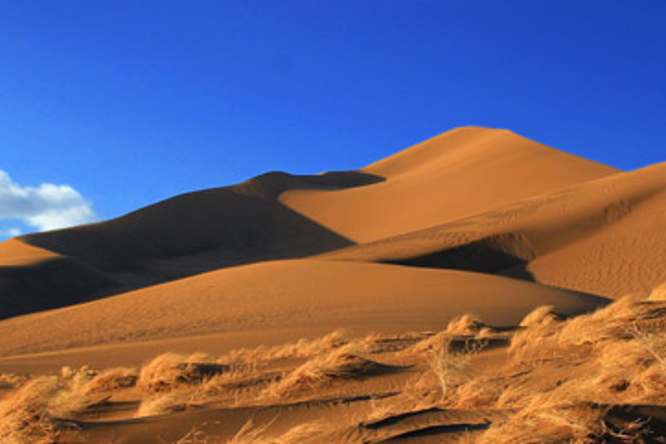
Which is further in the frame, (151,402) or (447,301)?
(447,301)

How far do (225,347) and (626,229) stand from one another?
3055 cm

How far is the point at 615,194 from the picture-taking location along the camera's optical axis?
51195 millimetres

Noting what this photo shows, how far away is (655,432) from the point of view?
243 inches

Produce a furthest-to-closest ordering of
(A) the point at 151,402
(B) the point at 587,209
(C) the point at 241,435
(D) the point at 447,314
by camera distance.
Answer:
1. (B) the point at 587,209
2. (D) the point at 447,314
3. (A) the point at 151,402
4. (C) the point at 241,435

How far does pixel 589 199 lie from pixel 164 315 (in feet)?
93.6

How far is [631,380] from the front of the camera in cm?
879

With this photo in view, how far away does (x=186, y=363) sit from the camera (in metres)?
15.6

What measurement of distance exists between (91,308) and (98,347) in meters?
10.8

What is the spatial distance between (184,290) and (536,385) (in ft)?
92.3

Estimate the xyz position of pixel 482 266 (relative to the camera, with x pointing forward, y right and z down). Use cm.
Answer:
(4739, 819, 247)

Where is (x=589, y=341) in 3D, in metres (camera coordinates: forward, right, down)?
(14.41, 4.30, 2.02)

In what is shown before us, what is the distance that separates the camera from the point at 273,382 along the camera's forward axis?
45.7ft

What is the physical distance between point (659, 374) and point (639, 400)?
2.19ft

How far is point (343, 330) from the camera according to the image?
23.6 metres

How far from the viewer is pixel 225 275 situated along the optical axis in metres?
38.8

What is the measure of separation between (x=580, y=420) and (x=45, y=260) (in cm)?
6576

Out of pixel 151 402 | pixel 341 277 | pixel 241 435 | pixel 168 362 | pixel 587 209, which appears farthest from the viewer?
pixel 587 209

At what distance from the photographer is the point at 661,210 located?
4768cm

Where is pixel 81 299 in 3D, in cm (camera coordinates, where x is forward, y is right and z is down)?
(6328, -1838, 573)

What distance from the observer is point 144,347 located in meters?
24.2

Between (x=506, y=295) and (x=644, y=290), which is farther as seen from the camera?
(x=644, y=290)

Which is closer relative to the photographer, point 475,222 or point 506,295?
point 506,295
